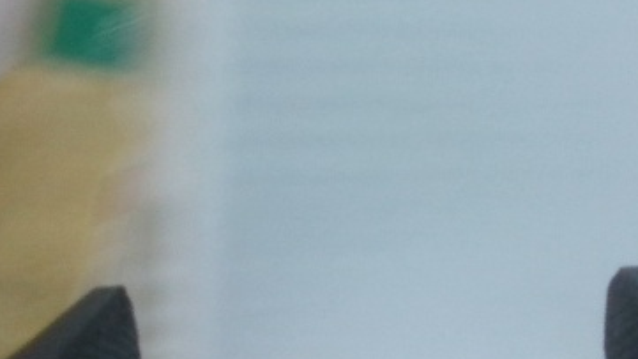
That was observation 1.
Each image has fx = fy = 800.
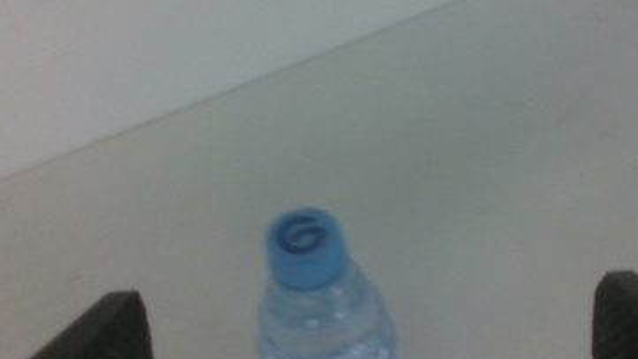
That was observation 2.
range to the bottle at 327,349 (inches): 13.1
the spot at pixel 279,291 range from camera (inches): 12.5
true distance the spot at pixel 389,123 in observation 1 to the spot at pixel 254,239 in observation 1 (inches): 3.0
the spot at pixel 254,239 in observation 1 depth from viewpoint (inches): 13.4
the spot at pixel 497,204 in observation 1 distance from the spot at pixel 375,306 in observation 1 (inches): 2.8
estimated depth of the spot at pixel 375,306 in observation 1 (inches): 13.6
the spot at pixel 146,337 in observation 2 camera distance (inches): 4.6
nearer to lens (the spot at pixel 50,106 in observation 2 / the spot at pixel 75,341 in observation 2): spot at pixel 75,341 in observation 2
